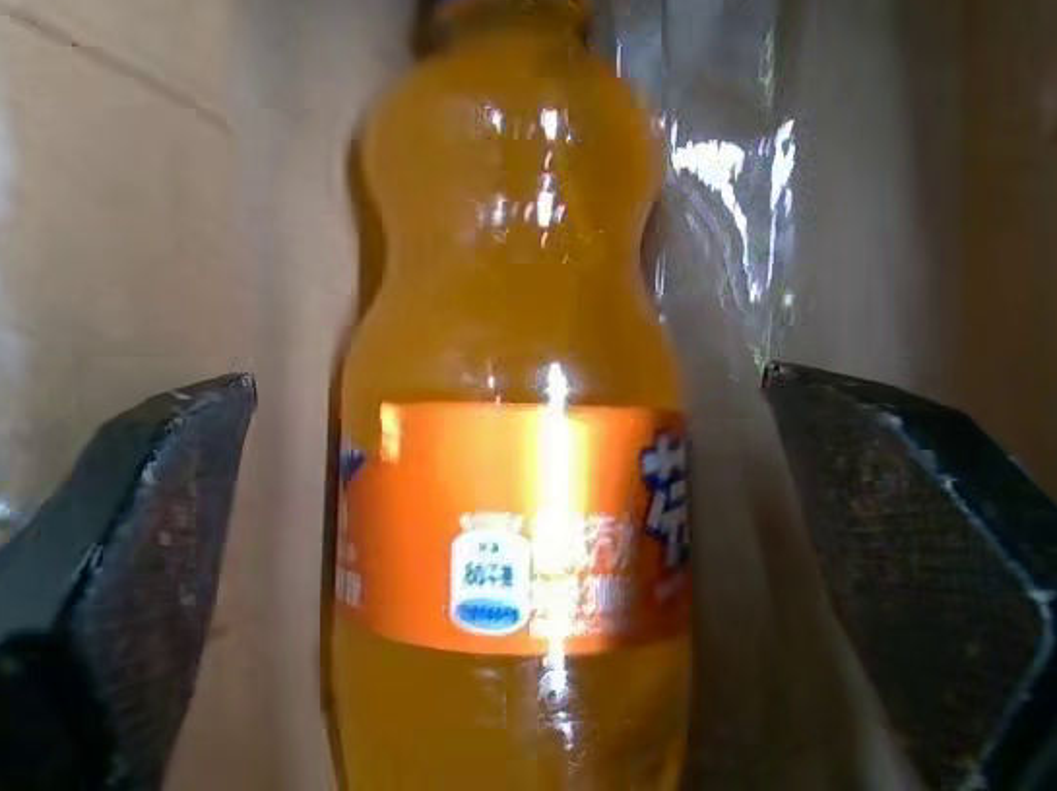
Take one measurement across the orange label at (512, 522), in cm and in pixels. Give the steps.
Real span ~ 3.4 cm
Edge pixels: (512, 406), (512, 654)
Span in the image = 654 - 406 = 248 px
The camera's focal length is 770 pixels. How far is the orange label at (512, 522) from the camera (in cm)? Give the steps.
Distance from the camera = focal length * real span / span in the image = 770 * 3.4 / 248 = 10.6 cm
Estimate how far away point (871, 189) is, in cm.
13.7
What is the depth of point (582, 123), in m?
0.12
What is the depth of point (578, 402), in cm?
11.0
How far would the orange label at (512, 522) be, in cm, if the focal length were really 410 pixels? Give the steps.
Distance from the camera = focal length * real span / span in the image = 410 * 3.4 / 248 = 5.6 cm
